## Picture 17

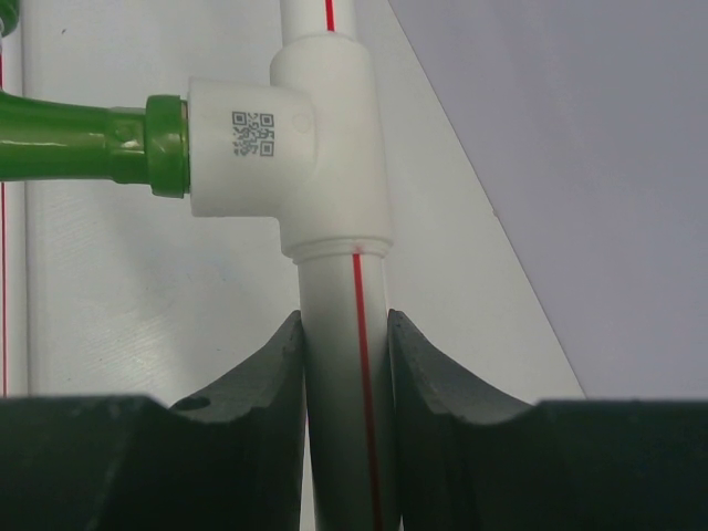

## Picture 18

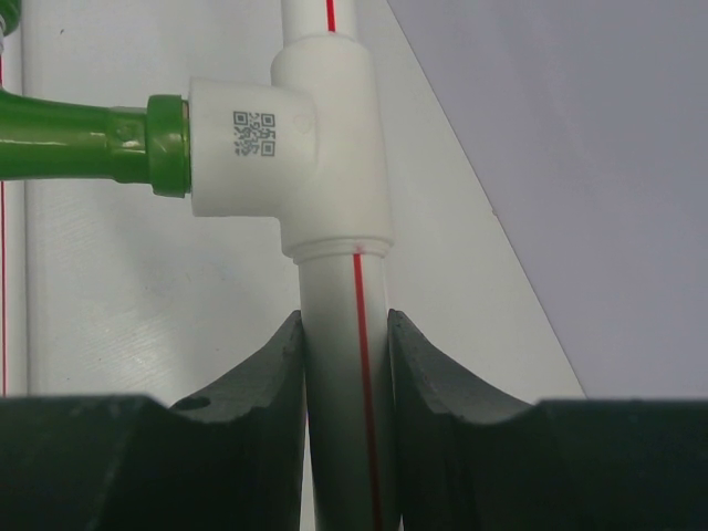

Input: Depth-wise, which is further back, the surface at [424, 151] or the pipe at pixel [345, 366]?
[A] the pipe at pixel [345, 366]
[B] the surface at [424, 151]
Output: B
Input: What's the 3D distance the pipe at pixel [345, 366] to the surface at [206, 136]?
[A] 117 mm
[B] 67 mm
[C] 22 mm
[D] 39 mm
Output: B
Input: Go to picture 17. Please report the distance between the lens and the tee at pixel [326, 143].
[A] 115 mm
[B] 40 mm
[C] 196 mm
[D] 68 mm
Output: A
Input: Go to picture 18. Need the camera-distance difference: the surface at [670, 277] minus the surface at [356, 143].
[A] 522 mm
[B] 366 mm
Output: B
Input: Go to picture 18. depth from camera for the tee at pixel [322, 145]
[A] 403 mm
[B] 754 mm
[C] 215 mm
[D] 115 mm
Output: D
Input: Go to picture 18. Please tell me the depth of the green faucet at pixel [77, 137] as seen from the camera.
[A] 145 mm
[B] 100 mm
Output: B
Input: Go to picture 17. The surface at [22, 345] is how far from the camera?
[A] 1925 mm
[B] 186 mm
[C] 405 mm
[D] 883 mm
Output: C
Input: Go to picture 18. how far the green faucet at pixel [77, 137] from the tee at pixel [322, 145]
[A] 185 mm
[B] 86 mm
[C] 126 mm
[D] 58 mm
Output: D
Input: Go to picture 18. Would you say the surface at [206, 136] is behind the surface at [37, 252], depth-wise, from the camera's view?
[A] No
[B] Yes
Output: A
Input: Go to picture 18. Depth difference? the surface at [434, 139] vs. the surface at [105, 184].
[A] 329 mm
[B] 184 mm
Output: B
